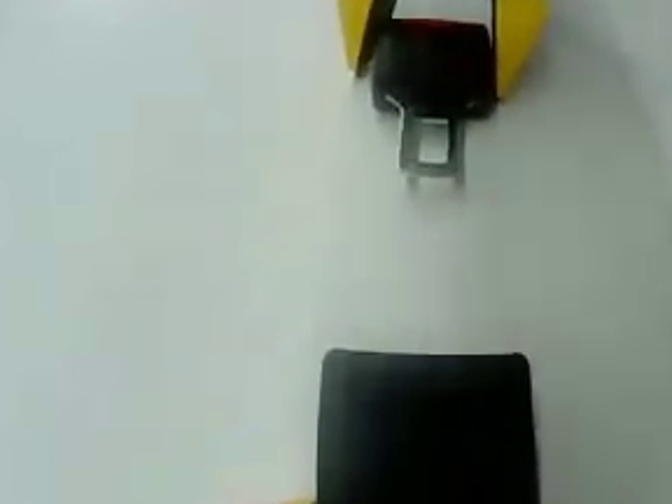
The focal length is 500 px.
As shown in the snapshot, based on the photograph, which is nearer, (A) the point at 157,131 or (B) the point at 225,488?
(B) the point at 225,488

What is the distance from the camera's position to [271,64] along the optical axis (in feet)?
0.78

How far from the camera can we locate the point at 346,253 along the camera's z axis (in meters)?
0.17

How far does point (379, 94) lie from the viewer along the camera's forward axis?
0.20 m

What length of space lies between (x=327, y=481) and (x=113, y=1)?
0.38 meters

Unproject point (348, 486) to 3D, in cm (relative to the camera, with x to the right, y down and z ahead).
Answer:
(0.2, 5.0, 9.9)

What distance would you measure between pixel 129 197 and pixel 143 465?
0.363ft

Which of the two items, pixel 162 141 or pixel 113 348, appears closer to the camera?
pixel 113 348

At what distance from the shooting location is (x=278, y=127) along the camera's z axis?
209 millimetres

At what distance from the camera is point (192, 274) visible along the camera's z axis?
0.563ft

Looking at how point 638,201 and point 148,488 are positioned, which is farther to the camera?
point 638,201

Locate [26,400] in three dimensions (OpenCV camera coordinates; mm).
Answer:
(-116, 51, 151)

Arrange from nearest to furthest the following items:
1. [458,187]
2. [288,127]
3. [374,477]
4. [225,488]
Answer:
[374,477]
[225,488]
[458,187]
[288,127]

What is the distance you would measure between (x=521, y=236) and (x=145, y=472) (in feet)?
0.48

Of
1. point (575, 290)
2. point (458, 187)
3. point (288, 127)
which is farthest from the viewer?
point (288, 127)

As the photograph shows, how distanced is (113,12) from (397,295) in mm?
309

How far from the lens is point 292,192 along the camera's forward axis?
0.19 m

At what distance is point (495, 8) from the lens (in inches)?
6.88

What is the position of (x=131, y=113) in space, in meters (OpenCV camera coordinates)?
(-0.106, -0.071, 0.231)

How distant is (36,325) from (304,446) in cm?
11.8

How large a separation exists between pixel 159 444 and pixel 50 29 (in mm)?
349

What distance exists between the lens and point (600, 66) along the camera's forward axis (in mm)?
217

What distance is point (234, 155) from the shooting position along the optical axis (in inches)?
7.97
